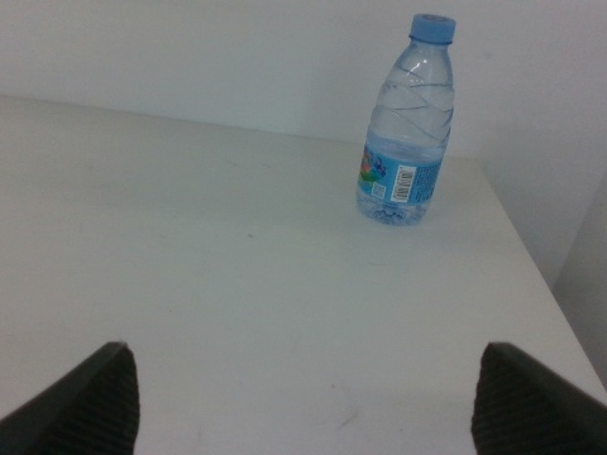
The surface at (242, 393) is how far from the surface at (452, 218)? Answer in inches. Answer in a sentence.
The 3D distance between the surface at (452, 218) and the surface at (242, 393) comes to 11.4 inches.

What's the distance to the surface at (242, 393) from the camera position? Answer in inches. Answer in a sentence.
Looking through the camera, the surface at (242, 393) is about 12.2 inches away.

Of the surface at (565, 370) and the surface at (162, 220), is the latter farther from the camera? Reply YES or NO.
YES

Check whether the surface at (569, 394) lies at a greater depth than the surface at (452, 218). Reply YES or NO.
NO

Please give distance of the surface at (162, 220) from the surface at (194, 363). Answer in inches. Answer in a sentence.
Taking depth into account, the surface at (162, 220) and the surface at (194, 363) are 6.1 inches apart.

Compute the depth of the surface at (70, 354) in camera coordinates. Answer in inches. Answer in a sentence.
The range from the camera to the surface at (70, 354) is 12.5 inches.

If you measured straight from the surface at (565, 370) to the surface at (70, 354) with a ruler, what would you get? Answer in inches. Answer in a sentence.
Between the surface at (565, 370) and the surface at (70, 354), the distance is 11.7 inches.

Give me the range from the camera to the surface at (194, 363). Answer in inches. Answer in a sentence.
The estimated depth of the surface at (194, 363) from the camera is 12.8 inches.

